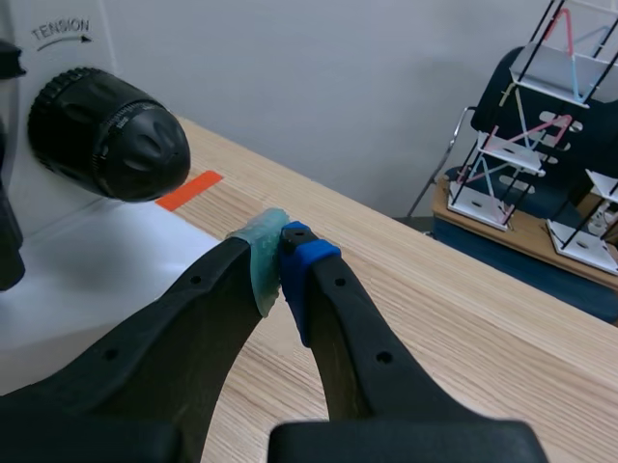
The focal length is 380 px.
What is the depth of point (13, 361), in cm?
17.7
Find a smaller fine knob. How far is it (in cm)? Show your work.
Position in the image: (163, 147)
Endpoints: (84, 188), (136, 88)
Span in the image = sqrt((136 - 84)**2 + (188 - 88)**2) = 113 px
Real span ~ 5.3 cm
Depth = focal length * real span / span in the image = 380 * 5.3 / 113 = 17.8 cm
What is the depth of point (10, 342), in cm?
17.2
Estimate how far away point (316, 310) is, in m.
0.095
